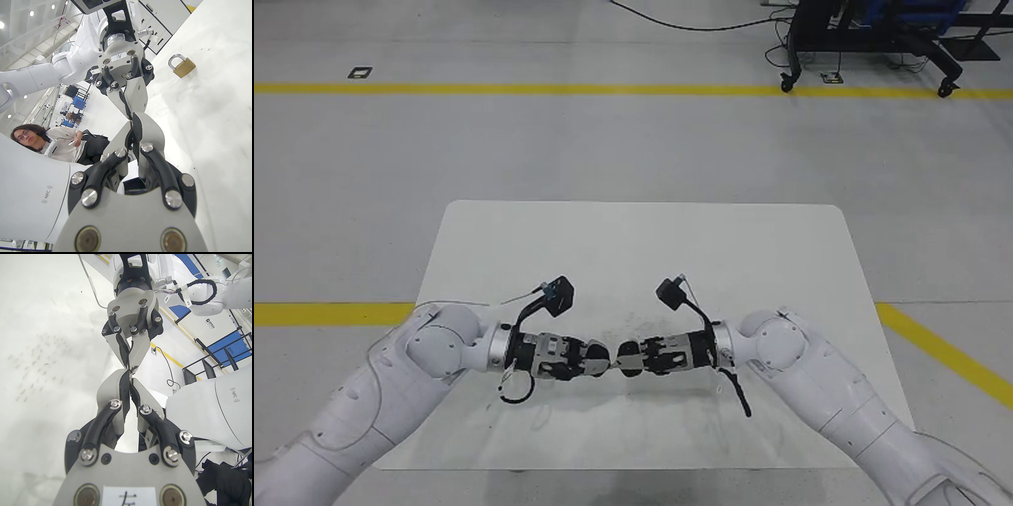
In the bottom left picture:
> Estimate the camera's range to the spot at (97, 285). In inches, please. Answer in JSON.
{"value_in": 17.2}
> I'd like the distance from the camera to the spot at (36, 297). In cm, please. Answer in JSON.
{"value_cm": 25.6}
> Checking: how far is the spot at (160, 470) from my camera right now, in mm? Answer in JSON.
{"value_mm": 55}
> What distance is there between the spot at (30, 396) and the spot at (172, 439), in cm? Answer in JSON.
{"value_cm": 21.5}
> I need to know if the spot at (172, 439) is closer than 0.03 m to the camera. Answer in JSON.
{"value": false}
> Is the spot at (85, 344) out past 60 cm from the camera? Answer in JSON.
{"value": false}
